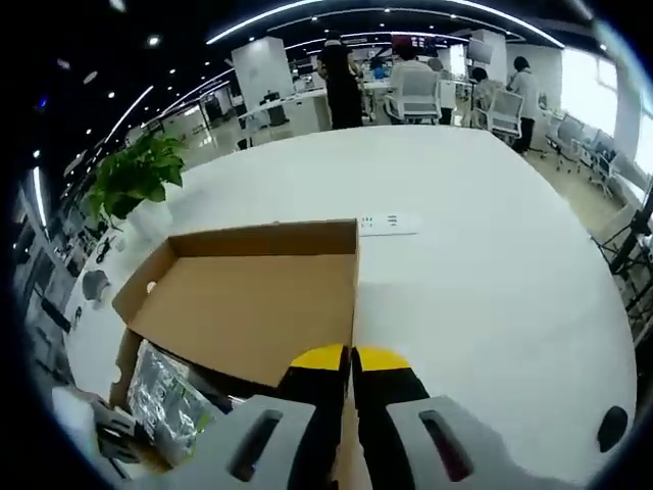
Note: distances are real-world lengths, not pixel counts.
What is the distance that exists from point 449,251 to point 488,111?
2.60m

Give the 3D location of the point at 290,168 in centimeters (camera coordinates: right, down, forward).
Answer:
(-14.7, -22.4, 55.4)

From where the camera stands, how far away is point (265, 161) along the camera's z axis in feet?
2.09

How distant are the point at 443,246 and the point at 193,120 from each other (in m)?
6.72

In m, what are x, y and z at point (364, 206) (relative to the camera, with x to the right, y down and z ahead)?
(0.038, -0.077, 0.379)

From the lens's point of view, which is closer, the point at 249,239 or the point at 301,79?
the point at 249,239

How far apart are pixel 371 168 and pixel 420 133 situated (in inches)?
13.10

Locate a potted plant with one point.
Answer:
(137,174)

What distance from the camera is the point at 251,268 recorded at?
0.23 m

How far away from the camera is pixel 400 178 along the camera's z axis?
0.43 meters

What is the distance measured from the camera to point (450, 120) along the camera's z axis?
2989 millimetres

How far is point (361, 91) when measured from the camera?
2.05 m

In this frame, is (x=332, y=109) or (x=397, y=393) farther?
(x=332, y=109)

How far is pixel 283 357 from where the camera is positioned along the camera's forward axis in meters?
0.14

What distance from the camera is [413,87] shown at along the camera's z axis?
57.01 inches

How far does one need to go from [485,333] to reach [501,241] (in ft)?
0.54

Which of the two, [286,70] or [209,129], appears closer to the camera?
[286,70]

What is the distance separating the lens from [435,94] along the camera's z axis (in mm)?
1524
